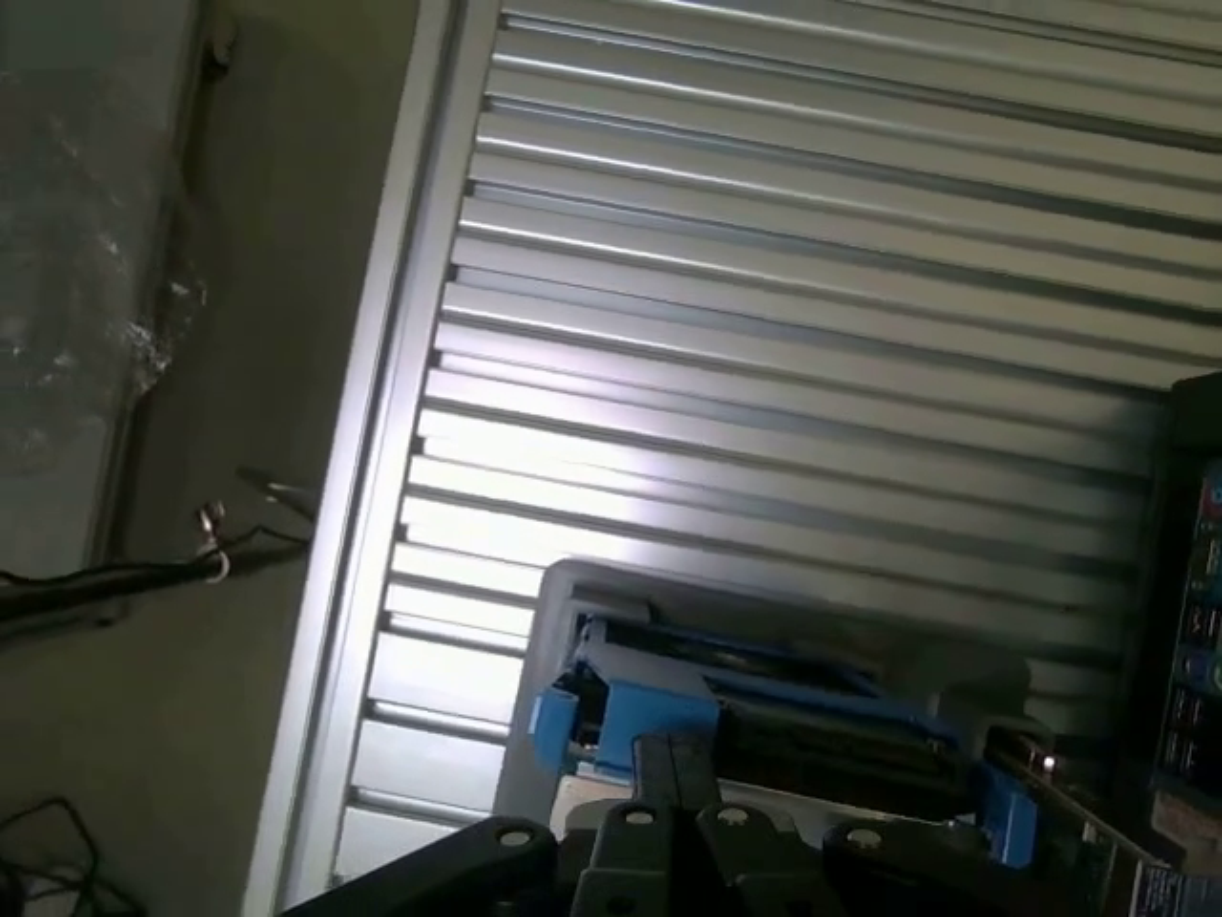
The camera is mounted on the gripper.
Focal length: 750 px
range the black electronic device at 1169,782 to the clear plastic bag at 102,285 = 124.0 cm
